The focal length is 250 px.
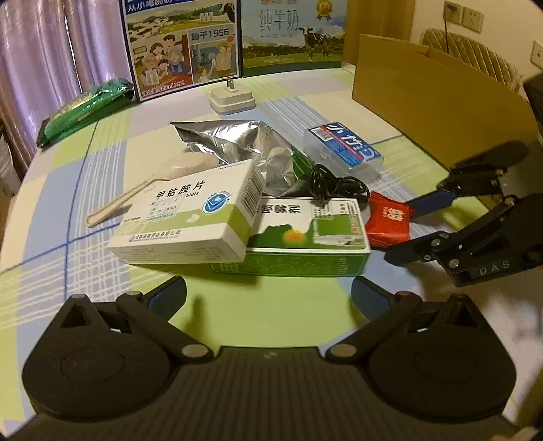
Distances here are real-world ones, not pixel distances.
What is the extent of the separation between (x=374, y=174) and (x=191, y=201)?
19.1 centimetres

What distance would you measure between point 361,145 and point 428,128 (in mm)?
133

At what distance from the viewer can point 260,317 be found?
0.165 meters

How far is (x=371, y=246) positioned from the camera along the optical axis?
0.202m

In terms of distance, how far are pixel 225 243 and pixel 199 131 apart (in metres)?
0.159

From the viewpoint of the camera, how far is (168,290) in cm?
11.8

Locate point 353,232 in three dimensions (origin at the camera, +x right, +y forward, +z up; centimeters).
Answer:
(5.9, 17.4, -1.1)

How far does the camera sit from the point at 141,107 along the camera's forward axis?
40.1cm

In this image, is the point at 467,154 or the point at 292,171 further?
the point at 467,154

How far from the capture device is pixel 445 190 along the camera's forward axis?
0.595 feet

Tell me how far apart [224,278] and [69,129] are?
1.431ft

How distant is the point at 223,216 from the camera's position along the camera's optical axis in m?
0.147

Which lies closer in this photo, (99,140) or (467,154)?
(467,154)

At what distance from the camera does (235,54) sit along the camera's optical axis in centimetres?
43.9

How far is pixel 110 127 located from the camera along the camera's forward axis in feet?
1.165

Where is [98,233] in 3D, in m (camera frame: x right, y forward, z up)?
(-0.170, 0.210, -0.016)

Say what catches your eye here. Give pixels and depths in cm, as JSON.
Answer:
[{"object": "white tablet box", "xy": [190, 217], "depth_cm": 15.7}, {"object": "cardboard box", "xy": [431, 95], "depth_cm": 25.6}]

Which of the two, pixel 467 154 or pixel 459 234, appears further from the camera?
pixel 467 154
